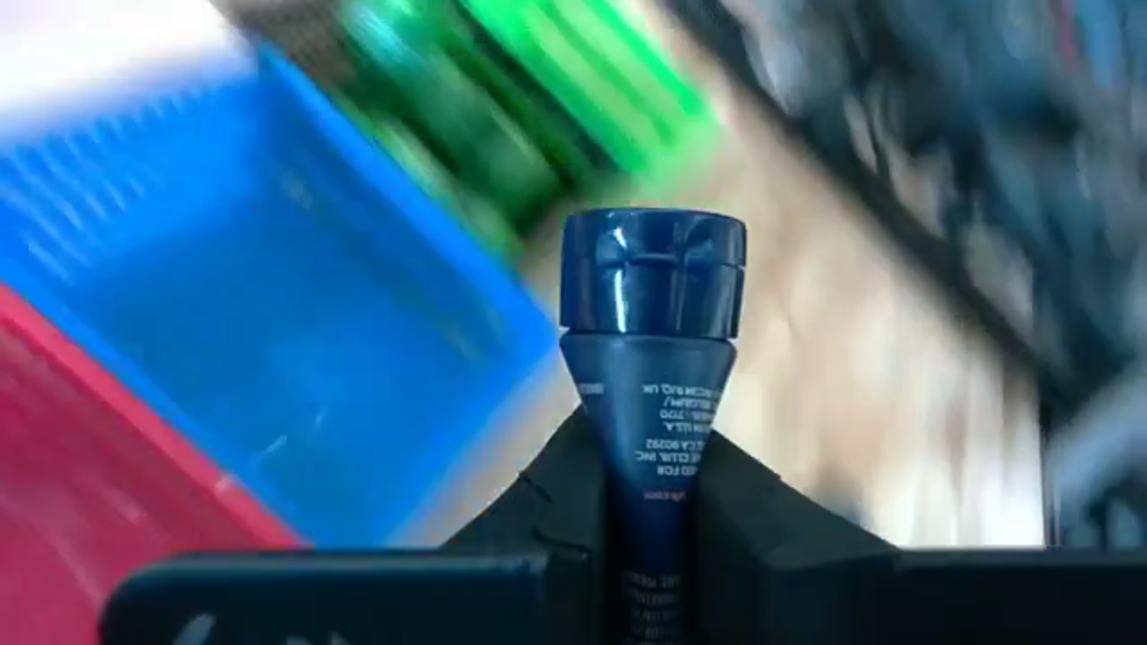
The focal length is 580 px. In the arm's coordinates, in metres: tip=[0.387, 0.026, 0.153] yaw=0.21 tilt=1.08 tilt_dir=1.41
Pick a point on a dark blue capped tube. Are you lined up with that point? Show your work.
Dark blue capped tube: at (649, 359)
Where the gripper would land if lowered straight down: (387, 569)
Offset right in the image ≈ -0.020 m, after correcting for the viewing angle (in raw pixels, the point is right of the landing spot)
Offset up in the image ≈ -0.007 m, after correcting for the viewing angle (in raw pixels, the point is above the landing spot)
Image right, in the arm's axes = (cos(yaw), sin(yaw)) = (cos(0.21), sin(0.21)) = (0.978, 0.208)
Image up, in the arm's axes = (-sin(yaw), cos(yaw)) = (-0.208, 0.978)
Move = offset right × image right + offset up × image up = -0.020 × (0.978, 0.208) + (-0.007) × (-0.208, 0.978) = (-0.018, -0.011) m
Goal = tip + move = (0.387, 0.026) + (-0.018, -0.011) = (0.369, 0.015) m
Length of the move = √((-0.018)² + (-0.011)²) = 0.021 m
Lined up (within 0.02 m)? 0.021 ≥ 0.02, so no
